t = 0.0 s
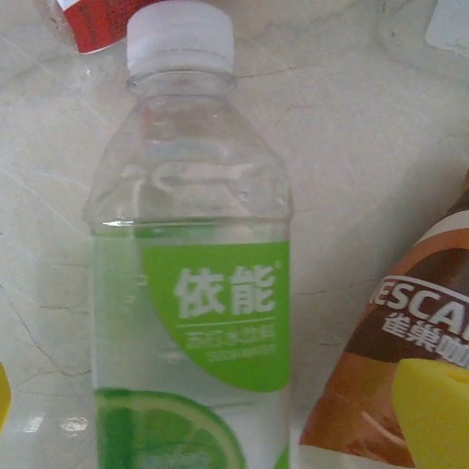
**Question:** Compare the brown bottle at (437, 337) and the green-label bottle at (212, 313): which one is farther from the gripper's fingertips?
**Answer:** The brown bottle

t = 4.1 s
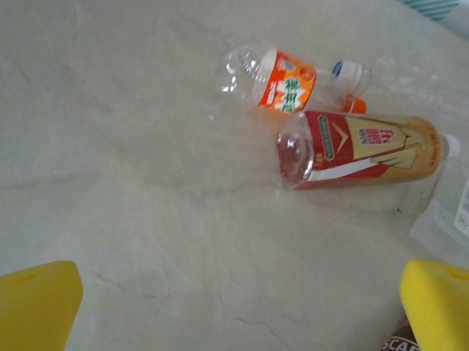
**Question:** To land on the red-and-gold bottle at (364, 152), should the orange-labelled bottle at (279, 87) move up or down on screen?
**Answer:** Down

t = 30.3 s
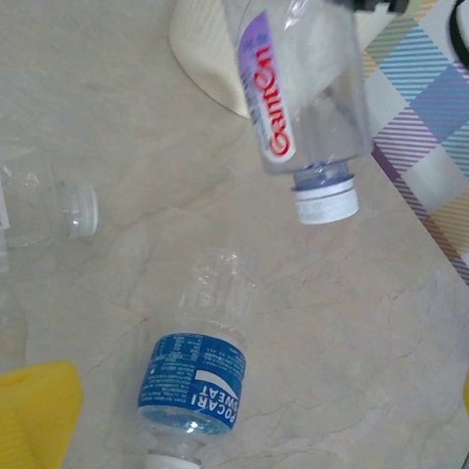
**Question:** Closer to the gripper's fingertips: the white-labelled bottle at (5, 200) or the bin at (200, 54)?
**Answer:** The white-labelled bottle

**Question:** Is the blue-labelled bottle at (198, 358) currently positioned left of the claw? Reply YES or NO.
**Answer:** YES

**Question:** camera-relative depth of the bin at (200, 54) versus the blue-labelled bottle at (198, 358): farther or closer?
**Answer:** Farther

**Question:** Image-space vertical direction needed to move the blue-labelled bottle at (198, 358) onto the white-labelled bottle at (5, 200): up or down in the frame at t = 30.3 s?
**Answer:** Up

